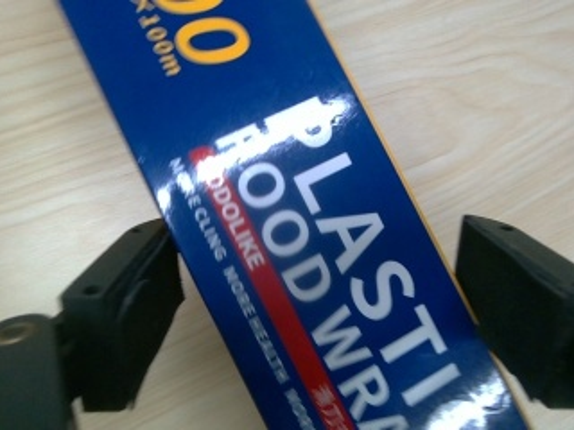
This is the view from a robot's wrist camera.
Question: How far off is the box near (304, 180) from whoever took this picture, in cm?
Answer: 8.4

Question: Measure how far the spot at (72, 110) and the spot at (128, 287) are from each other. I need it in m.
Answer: 0.086

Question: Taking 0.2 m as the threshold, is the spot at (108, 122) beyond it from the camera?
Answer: no

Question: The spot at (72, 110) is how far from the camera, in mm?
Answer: 128

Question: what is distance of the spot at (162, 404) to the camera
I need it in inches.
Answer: 4.9

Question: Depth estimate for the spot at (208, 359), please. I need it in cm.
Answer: 12.8

